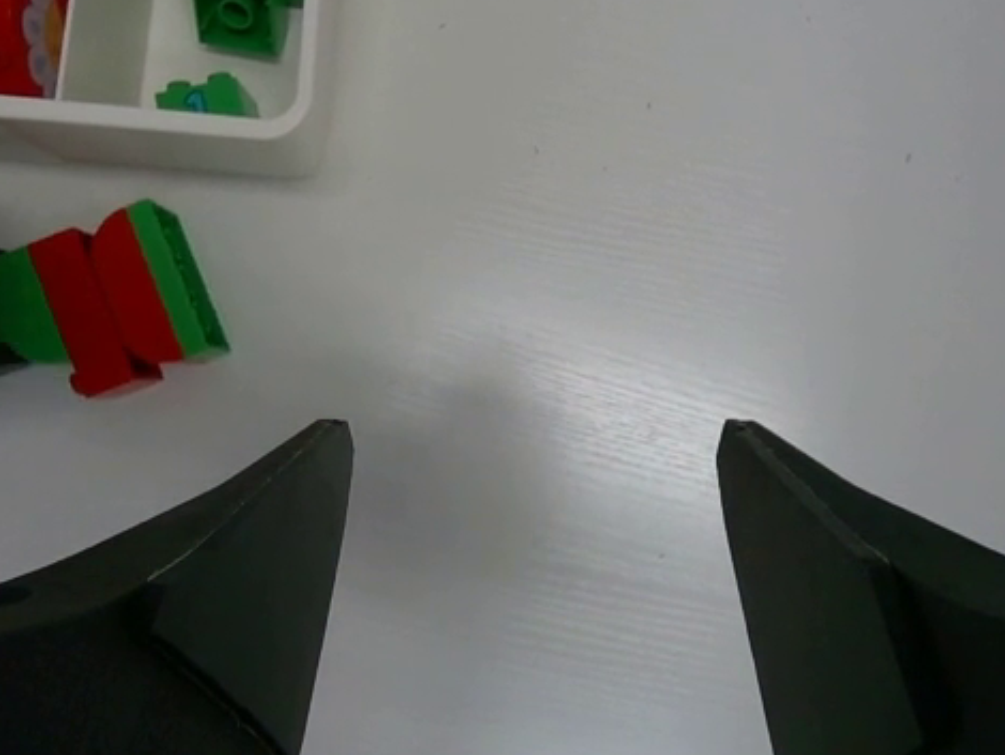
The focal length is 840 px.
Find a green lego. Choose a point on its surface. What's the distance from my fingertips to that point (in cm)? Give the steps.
Where the fingertips would meet: at (532, 440), depth ≈ 14.9 cm
Green lego: at (221, 95), depth ≈ 32.1 cm
Ahead = object depth - fingertip depth = 32.1 - 14.9 = 17.2 cm
Right of the fingertips ≈ -12.3 cm
Down from the fingertips ≈ -10.7 cm
Straight-line distance = sqrt(ahead^2 + right^2 + down^2) = sqrt(17.2^2 + (-12.3)^2 + (-10.7)^2) = 23.7 cm
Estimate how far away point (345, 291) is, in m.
0.352
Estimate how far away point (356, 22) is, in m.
0.364
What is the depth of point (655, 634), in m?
0.349
